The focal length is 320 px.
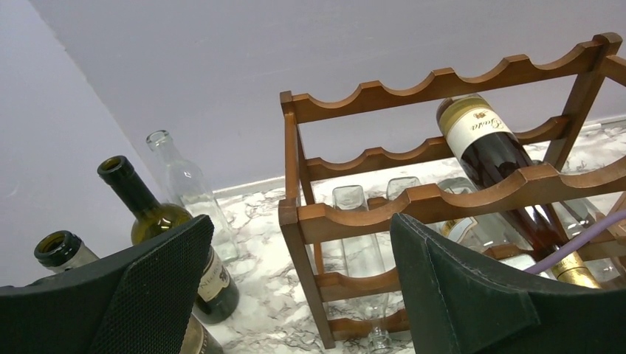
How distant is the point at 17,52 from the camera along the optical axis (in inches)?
16.49

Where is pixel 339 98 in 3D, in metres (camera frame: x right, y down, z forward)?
(0.046, -0.157, 0.609)

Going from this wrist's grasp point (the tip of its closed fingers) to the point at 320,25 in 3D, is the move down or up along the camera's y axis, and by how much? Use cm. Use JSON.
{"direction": "up", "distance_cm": 27.2}

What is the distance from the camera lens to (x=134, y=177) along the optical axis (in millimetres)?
325

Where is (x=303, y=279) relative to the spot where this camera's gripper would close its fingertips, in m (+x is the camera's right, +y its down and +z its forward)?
(-0.005, 0.078, 0.165)

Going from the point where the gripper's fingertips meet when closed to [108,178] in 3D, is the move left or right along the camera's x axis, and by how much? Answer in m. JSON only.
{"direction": "left", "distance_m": 0.194}

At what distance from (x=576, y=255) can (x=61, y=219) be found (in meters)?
0.62

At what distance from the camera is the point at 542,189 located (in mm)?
263

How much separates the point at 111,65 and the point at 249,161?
0.30 m

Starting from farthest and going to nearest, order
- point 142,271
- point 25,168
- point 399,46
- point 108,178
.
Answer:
point 399,46 > point 25,168 > point 108,178 > point 142,271

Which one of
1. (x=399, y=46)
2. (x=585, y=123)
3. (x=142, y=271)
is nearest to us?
(x=142, y=271)

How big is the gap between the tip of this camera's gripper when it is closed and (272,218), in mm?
487

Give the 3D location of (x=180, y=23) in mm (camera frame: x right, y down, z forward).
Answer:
(-212, -247, 496)

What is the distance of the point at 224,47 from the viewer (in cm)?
52.7

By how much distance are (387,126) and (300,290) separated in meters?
0.37

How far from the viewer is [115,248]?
20.80 inches

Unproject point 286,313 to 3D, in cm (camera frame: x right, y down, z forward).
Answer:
(-4.5, 19.8, 47.9)

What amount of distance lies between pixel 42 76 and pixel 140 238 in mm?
306

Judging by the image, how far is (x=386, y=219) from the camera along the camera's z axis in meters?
0.27

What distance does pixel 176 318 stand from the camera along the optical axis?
0.11 metres

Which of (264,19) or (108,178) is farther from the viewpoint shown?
(264,19)

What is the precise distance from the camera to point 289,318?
47.1 cm

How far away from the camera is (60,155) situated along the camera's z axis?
17.84 inches

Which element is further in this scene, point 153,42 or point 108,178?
point 153,42

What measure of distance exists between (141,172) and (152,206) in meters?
0.35

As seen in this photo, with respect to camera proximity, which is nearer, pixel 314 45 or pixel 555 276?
pixel 555 276

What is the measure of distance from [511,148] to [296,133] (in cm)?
27.3
